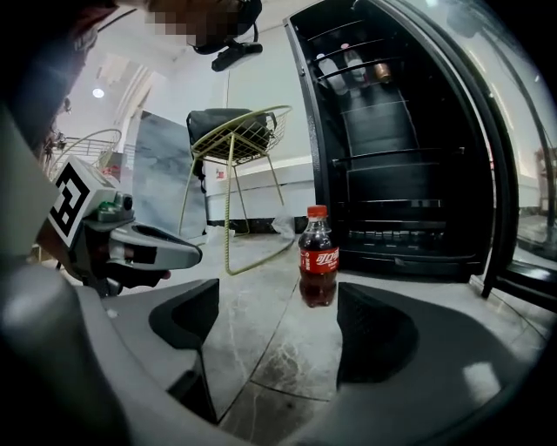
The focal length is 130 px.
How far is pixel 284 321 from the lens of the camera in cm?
16.8

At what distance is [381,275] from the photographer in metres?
0.24

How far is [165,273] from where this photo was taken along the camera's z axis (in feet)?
0.47

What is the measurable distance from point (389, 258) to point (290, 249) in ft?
1.13

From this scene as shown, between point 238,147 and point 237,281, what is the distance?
518mm

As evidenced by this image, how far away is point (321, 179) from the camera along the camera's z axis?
0.29m

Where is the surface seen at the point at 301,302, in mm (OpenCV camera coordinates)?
(46, 148, 207)

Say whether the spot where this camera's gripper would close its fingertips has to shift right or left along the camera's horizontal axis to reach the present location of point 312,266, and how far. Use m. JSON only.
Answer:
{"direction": "right", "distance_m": 0.061}

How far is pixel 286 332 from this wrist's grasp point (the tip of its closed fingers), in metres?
0.11

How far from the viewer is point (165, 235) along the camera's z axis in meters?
0.16

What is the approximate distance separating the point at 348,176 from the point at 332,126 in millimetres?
162

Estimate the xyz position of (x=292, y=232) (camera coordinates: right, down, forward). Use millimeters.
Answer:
(84, 64, 625)

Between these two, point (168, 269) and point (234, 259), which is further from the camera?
point (234, 259)

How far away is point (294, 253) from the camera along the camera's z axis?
0.46 meters

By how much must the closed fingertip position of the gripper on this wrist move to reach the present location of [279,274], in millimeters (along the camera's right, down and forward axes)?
(18, 88, 210)

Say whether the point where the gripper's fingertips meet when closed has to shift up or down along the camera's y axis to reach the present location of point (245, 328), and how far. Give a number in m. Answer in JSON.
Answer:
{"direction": "down", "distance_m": 0.107}

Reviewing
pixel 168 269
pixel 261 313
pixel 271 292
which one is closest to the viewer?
pixel 168 269

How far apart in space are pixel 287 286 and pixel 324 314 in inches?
4.12

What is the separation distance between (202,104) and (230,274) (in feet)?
5.46

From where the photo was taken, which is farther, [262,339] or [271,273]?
[271,273]

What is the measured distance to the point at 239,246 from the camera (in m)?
0.59

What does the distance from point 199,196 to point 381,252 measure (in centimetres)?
106.2

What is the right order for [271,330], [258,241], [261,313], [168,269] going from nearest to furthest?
1. [168,269]
2. [271,330]
3. [261,313]
4. [258,241]

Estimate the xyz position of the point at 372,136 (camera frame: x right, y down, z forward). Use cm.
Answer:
(39.0, -33.3, 41.0)

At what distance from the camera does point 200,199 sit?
2.978ft

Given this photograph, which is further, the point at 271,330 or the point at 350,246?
the point at 350,246

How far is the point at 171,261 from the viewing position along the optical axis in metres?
0.12
